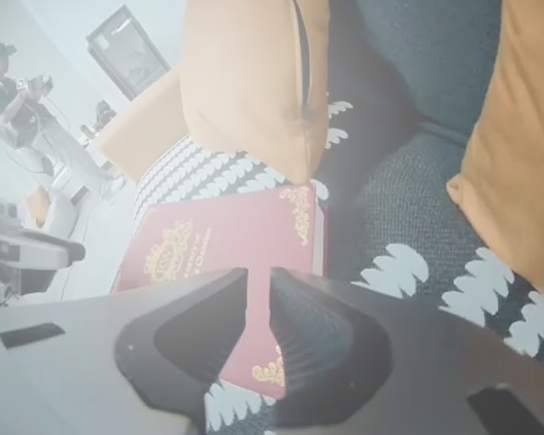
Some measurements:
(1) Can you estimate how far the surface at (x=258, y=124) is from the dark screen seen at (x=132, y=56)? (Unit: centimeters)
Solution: 165.5
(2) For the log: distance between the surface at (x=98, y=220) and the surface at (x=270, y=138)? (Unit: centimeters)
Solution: 204.6
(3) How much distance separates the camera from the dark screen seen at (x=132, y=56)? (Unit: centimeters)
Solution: 102.3
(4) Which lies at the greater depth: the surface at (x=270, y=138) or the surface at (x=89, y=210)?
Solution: surface at (x=89, y=210)
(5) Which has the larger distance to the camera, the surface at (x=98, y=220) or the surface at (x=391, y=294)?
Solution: surface at (x=98, y=220)
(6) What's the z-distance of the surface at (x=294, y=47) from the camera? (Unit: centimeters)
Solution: 16.1
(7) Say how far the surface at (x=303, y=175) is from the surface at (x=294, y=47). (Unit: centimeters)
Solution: 12.9
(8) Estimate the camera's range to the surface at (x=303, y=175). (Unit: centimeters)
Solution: 19.9
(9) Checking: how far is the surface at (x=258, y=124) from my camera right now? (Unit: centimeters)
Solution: 18.9
